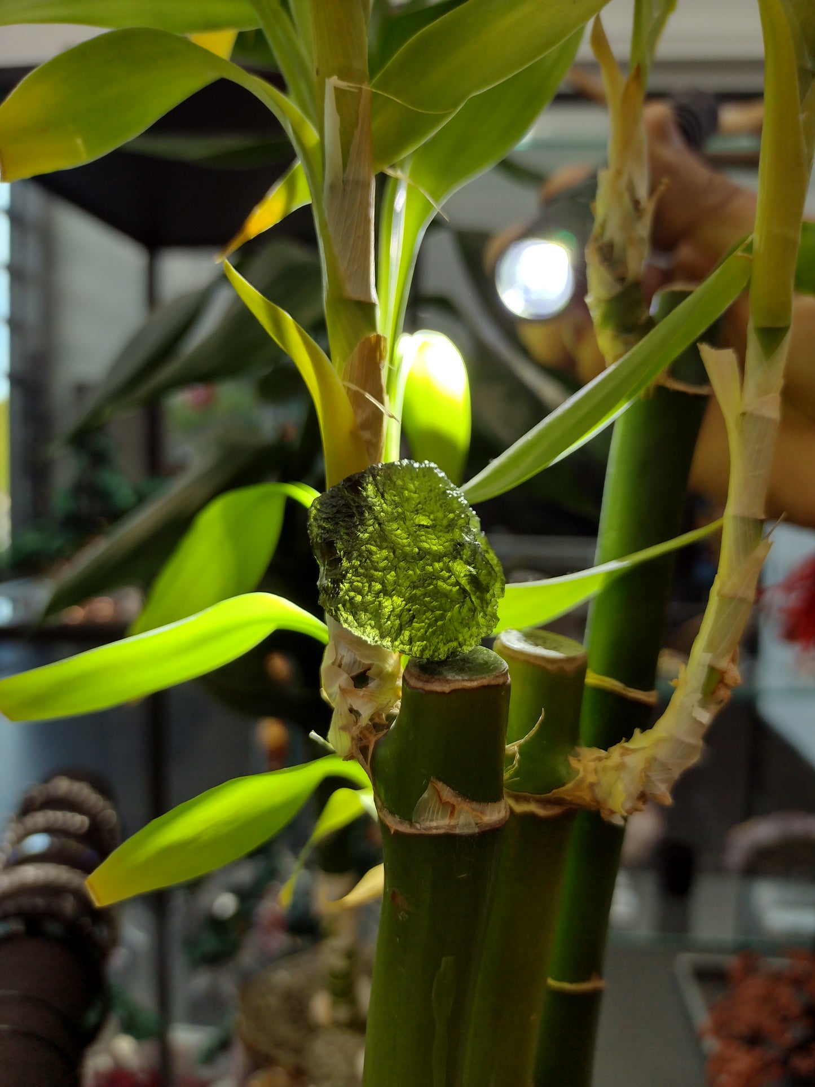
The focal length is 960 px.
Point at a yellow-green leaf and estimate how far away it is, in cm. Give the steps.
Position in the image: (212, 830)
Opposite edges: (90, 890), (353, 762)
Span in the image = √((353 - 90)² + (890 - 762)²) = 292 px
True span ≈ 4.6 cm
Depth = focal length × true span / span in the image = 960 × 4.6 / 292 = 15.1 cm
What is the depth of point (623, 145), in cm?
15.1
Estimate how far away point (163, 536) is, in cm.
24.7
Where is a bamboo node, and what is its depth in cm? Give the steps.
Position in the image: (446, 813)
Opposite edges: (379, 814), (509, 812)
Span in the image = √((509 - 379)² + (814 - 812)²) = 130 px
True span ≈ 1.7 cm
Depth = focal length × true span / span in the image = 960 × 1.7 / 130 = 12.6 cm
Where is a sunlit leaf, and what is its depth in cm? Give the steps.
Position in the image: (444, 178)
Opposite edges: (388, 459), (574, 35)
Span in the image = √((574 - 388)² + (459 - 35)²) = 463 px
True span ≈ 8.0 cm
Depth = focal length × true span / span in the image = 960 × 8.0 / 463 = 16.6 cm
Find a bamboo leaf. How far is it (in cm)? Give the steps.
Position in the image: (612, 385)
Opposite edges: (468, 500), (749, 268)
Span in the image = √((749 - 468)² + (500 - 268)²) = 364 px
True span ≈ 5.0 cm
Depth = focal length × true span / span in the image = 960 × 5.0 / 364 = 13.2 cm
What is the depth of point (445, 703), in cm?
12.1
